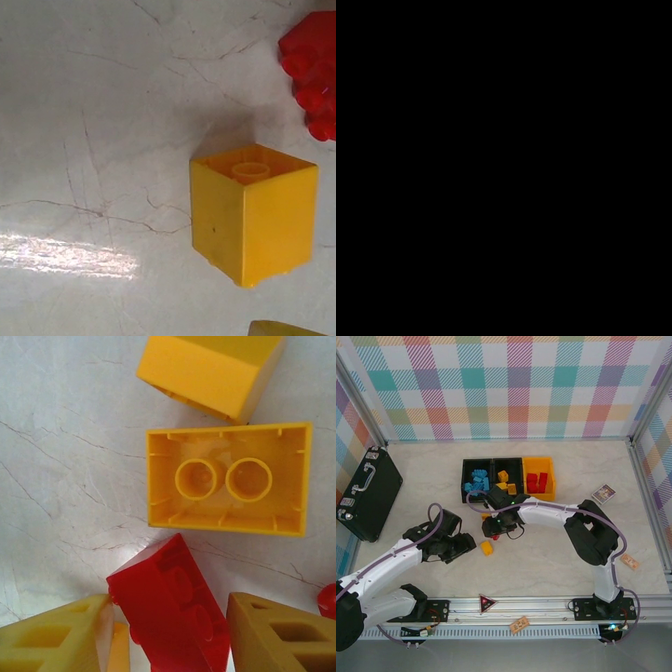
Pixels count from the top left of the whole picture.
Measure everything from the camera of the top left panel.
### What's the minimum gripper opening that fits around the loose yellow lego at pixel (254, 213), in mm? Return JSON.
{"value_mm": 44}

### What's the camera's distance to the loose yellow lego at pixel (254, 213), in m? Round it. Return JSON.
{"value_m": 0.14}

